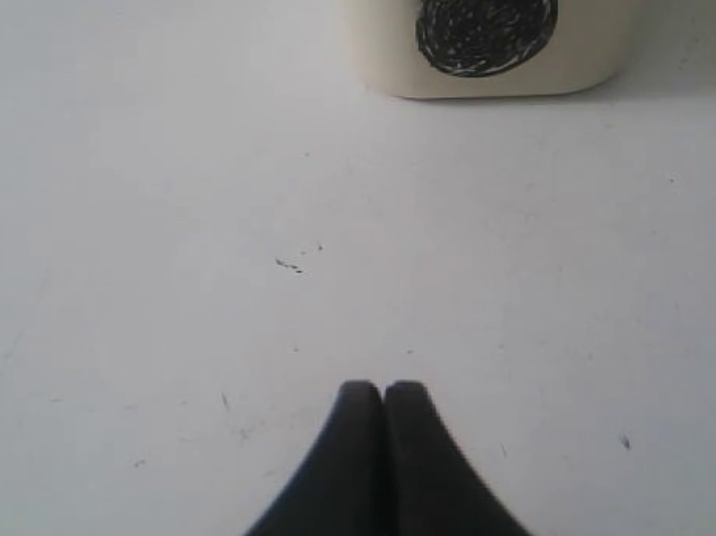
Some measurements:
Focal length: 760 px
Do you have the circle bin in sight?
Answer: Yes
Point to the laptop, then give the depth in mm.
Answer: Can't see any laptop
